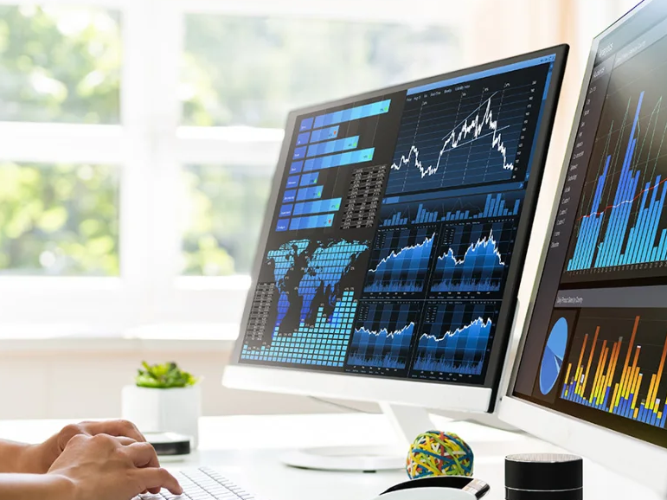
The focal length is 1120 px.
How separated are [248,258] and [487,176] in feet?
6.77

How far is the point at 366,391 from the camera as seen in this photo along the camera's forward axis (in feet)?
4.63

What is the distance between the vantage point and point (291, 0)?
132 inches

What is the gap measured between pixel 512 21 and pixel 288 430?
1768 mm

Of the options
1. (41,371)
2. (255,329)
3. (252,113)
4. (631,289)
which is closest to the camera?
(631,289)

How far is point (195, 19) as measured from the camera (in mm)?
3294

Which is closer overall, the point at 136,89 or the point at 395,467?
the point at 395,467

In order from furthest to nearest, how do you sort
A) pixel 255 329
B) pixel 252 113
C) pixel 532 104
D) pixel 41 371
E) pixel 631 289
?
pixel 252 113 → pixel 41 371 → pixel 255 329 → pixel 532 104 → pixel 631 289

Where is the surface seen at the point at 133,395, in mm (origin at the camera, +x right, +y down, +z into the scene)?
(-312, 227, 1735)

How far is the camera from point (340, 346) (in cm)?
148

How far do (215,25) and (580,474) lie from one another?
237cm

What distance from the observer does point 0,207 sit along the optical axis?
10.2 feet

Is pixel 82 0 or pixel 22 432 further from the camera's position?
pixel 82 0

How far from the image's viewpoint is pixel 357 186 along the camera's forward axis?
5.08 ft

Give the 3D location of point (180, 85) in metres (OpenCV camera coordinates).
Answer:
(-0.45, -0.49, 3.28)

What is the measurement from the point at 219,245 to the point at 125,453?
7.20ft

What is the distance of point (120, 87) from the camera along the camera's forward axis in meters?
3.23

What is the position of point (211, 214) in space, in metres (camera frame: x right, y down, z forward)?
(-0.36, -0.10, 3.30)

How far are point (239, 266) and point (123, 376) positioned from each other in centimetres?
62

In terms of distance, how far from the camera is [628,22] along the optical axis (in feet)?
3.61

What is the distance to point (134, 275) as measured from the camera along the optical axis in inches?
127

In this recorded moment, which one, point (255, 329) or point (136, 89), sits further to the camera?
point (136, 89)

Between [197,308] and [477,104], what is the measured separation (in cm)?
198
